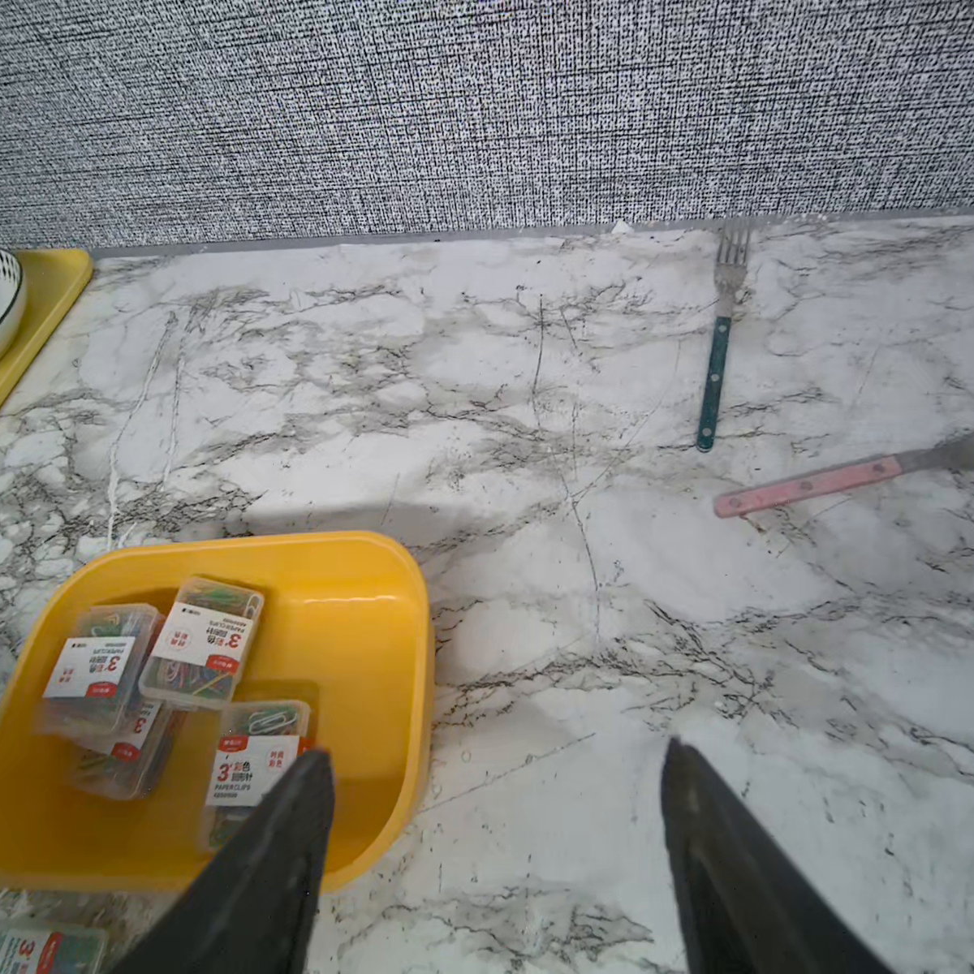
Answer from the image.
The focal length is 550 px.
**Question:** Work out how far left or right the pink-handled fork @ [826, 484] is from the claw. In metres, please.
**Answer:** 0.22 metres to the right.

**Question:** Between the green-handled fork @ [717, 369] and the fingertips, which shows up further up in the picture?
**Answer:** The green-handled fork @ [717, 369].

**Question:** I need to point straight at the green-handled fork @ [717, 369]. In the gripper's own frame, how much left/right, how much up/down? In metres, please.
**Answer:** 0.16 metres to the right; 0.03 metres down.

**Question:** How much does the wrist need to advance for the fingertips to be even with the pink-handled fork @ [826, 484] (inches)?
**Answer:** 10 inches.

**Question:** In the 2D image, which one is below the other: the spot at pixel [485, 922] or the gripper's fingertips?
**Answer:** The spot at pixel [485, 922].

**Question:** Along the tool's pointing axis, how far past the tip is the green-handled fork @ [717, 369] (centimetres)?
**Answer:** 34 centimetres.

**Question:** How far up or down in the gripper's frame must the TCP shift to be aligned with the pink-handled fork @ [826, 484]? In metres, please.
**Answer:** 0.08 metres down.

